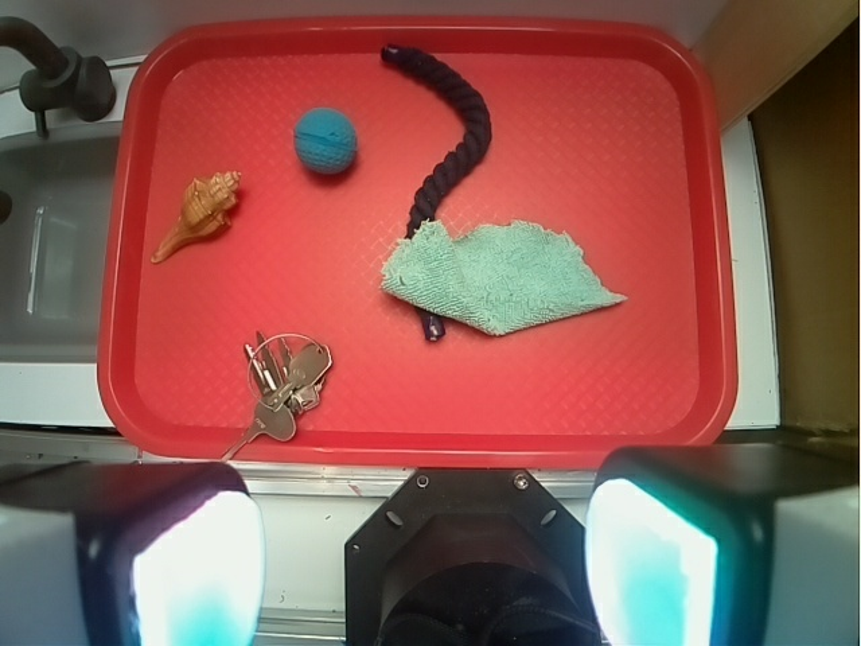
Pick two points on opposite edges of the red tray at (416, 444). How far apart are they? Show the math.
Actual size: about 41.9 cm
Opposite edges: (109, 239), (728, 245)
Size in the image = sqrt((728 - 109)^2 + (245 - 239)^2) = 619 px
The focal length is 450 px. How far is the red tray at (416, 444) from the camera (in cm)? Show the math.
Distance = focal length * actual size / size in the image = 450 * 41.9 / 619 = 30.5 cm
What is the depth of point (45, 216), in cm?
32.6
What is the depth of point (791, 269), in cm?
28.0
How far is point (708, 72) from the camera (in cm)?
30.3
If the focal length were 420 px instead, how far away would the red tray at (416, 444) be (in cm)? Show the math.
Distance = focal length * actual size / size in the image = 420 * 41.9 / 619 = 28.4 cm
